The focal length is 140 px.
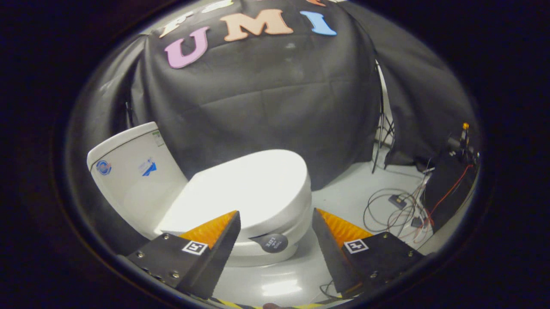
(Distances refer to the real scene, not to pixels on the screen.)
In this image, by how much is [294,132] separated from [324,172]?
0.337 meters

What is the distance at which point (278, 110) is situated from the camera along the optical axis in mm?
637

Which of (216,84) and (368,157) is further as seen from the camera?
(368,157)

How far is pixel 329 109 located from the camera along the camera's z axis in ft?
2.089

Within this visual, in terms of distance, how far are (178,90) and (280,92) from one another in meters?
0.569

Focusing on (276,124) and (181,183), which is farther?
(276,124)

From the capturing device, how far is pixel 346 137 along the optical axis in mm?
718

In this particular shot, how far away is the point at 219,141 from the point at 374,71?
3.451 ft

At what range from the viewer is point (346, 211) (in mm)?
568

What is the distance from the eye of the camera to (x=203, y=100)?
586 mm

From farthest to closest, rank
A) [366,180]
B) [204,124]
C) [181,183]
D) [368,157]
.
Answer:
[368,157] > [366,180] > [204,124] > [181,183]

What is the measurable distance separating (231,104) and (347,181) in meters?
0.833

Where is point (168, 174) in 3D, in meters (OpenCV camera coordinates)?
(-0.410, 0.062, 0.407)

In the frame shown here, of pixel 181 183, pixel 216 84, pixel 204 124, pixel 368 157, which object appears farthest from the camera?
pixel 368 157

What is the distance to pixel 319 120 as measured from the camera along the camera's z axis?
2.178ft

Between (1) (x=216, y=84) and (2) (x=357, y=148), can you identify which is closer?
(1) (x=216, y=84)

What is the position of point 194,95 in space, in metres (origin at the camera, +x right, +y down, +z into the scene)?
(-0.442, -0.390, 0.565)

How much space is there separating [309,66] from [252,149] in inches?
22.89

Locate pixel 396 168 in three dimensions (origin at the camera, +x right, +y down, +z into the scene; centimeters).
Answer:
(86.0, 7.1, 76.1)

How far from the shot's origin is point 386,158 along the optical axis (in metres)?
0.828

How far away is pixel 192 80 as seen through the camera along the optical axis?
525 mm

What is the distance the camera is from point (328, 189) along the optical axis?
0.770m

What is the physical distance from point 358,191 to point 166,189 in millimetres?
901
